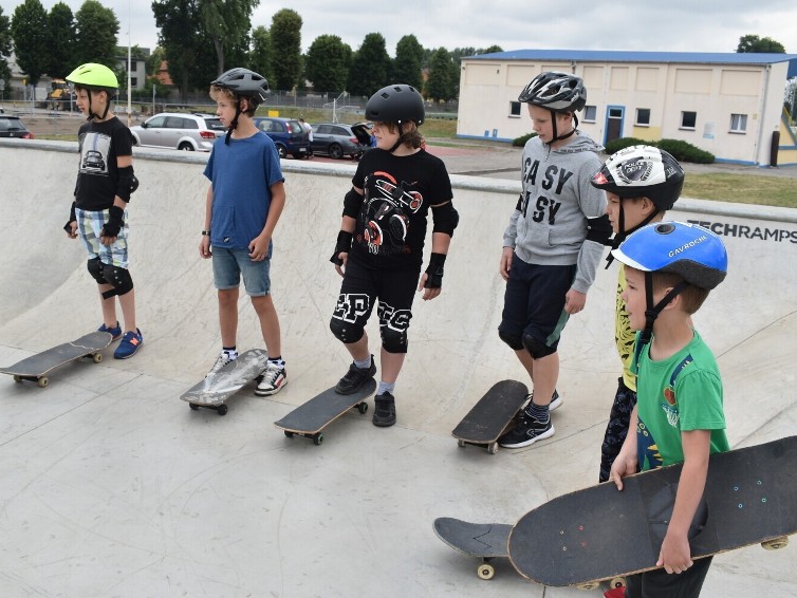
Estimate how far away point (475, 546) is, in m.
3.383
